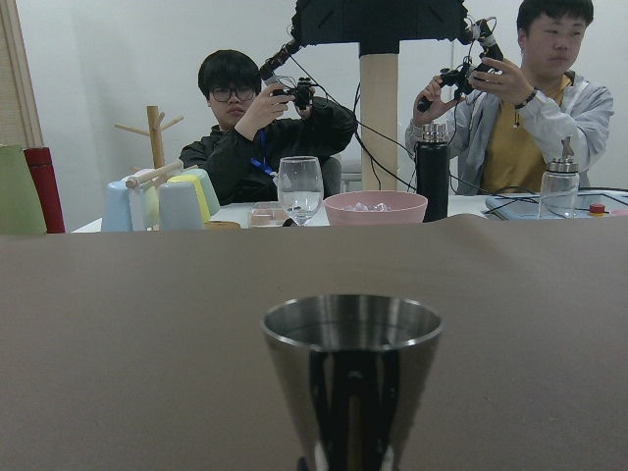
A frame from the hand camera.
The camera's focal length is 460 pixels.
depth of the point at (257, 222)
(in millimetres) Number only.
998
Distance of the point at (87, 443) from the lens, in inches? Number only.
10.1
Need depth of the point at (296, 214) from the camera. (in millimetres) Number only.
746
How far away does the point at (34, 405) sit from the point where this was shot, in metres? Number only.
0.290
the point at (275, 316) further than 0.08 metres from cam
yes
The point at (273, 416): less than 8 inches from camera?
no
